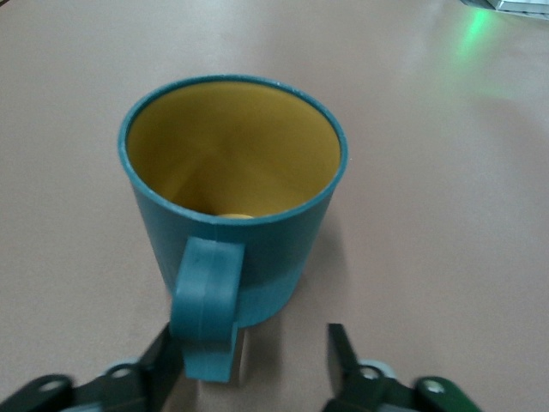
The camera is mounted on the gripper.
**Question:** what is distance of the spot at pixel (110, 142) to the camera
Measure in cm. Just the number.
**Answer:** 25

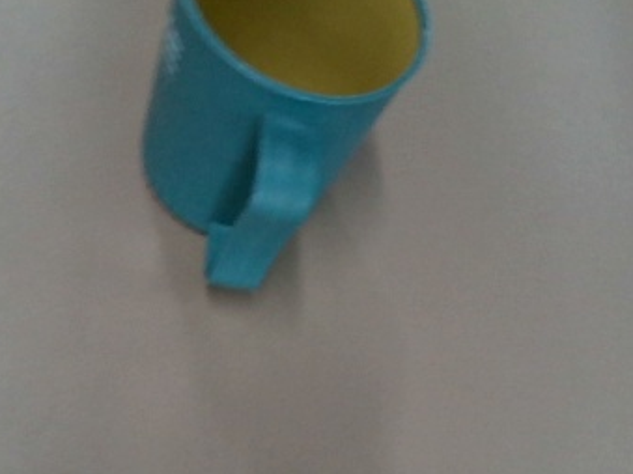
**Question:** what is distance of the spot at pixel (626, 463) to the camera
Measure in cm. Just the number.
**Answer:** 30

